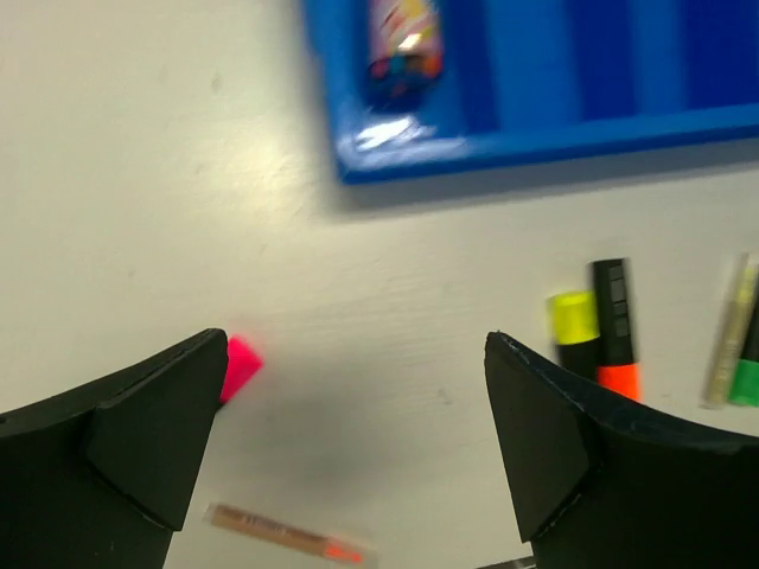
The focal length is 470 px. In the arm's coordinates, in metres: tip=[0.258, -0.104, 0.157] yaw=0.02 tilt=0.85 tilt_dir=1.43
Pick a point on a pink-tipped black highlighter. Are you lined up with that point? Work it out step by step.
Pink-tipped black highlighter: pixel (241, 365)
Where the gripper would land if it went straight down: (322, 304)
Error right in the picture ~ -0.049 m
Error up in the picture ~ -0.035 m
Picture right, in the arm's axes = (cos(yaw), sin(yaw)) = (cos(0.02), sin(0.02)) = (1.000, 0.020)
Picture up, in the arm's axes = (-sin(yaw), cos(yaw)) = (-0.020, 1.000)
Move = error right * picture right + error up * picture up = -0.049 * (1.000, 0.020) + (-0.035) * (-0.020, 1.000) = (-0.048, -0.036) m
Goal = tip + move = (0.258, -0.104) + (-0.048, -0.036) = (0.210, -0.140) m
Length of the move = sqrt((-0.048)**2 + (-0.036)**2) = 0.060 m
Lined up (within 0.02 m)? 0.060 >= 0.02, so no
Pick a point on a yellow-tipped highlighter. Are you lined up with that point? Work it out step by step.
Yellow-tipped highlighter: pixel (575, 326)
Where the gripper would land if it went straight down: (322, 304)
Error right in the picture ~ 0.168 m
Error up in the picture ~ -0.015 m
Picture right, in the arm's axes = (cos(yaw), sin(yaw)) = (cos(0.02), sin(0.02)) = (1.000, 0.020)
Picture up, in the arm's axes = (-sin(yaw), cos(yaw)) = (-0.020, 1.000)
Move = error right * picture right + error up * picture up = 0.168 * (1.000, 0.020) + (-0.015) * (-0.020, 1.000) = (0.168, -0.012) m
Goal = tip + move = (0.258, -0.104) + (0.168, -0.012) = (0.426, -0.116) m
Length of the move = sqrt(0.168**2 + (-0.012)**2) = 0.168 m
Lined up (within 0.02 m)? 0.168 >= 0.02, so no
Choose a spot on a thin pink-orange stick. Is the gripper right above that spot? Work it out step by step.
Thin pink-orange stick: pixel (285, 534)
Where the gripper would land if it went straight down: (322, 304)
Error right in the picture ~ -0.024 m
Error up in the picture ~ -0.148 m
Picture right, in the arm's axes = (cos(yaw), sin(yaw)) = (cos(0.02), sin(0.02)) = (1.000, 0.020)
Picture up, in the arm's axes = (-sin(yaw), cos(yaw)) = (-0.020, 1.000)
Move = error right * picture right + error up * picture up = -0.024 * (1.000, 0.020) + (-0.148) * (-0.020, 1.000) = (-0.021, -0.148) m
Goal = tip + move = (0.258, -0.104) + (-0.021, -0.148) = (0.237, -0.252) m
Length of the move = sqrt((-0.021)**2 + (-0.148)**2) = 0.149 m
Lined up (within 0.02 m)? 0.149 >= 0.02, so no
